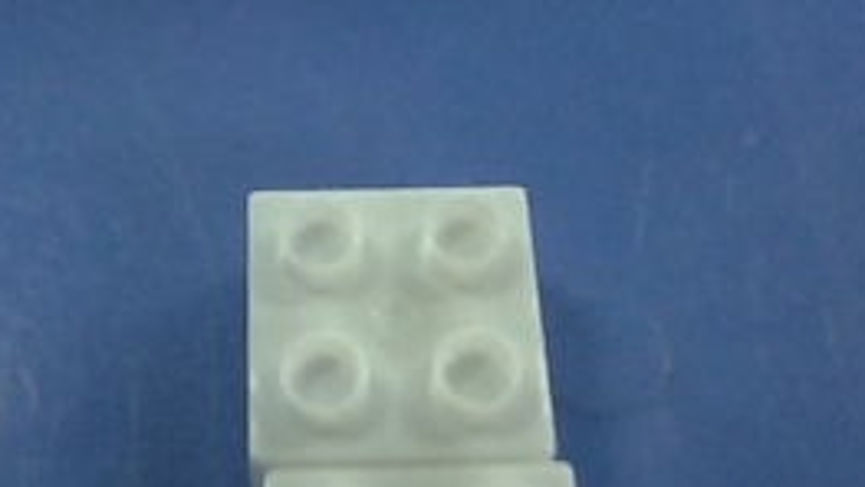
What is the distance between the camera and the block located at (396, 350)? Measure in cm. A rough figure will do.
17 cm
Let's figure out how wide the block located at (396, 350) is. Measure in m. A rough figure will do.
0.03 m
